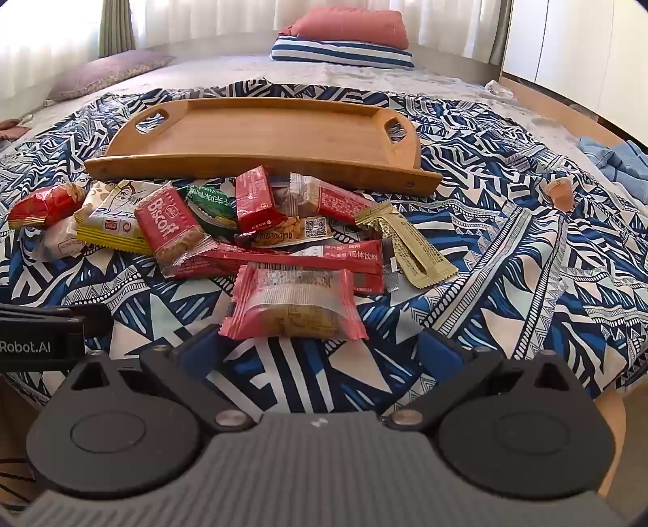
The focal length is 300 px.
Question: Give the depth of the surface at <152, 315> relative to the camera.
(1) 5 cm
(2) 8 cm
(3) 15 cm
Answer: 3

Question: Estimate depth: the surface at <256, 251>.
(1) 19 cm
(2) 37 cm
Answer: 1

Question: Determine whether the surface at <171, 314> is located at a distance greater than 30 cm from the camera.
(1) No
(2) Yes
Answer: 1

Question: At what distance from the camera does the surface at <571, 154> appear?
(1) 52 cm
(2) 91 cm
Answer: 1

